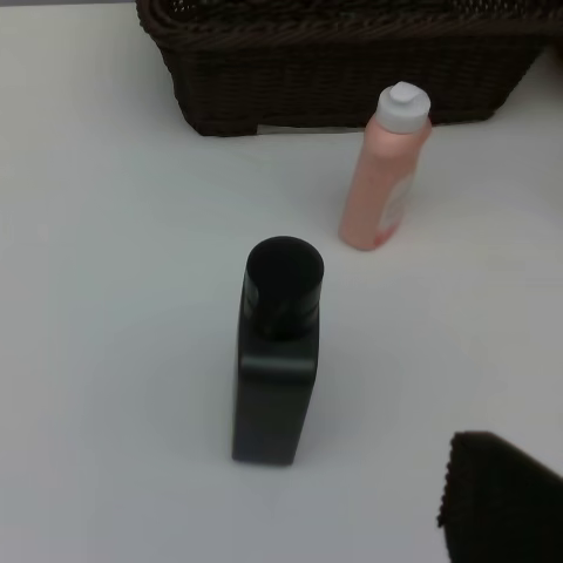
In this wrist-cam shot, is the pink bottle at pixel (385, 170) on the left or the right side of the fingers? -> Right
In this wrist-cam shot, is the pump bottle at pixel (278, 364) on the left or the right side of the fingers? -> Right
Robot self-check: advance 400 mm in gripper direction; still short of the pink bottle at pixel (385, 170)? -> No
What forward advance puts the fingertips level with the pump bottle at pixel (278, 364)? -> Approx. 154 mm
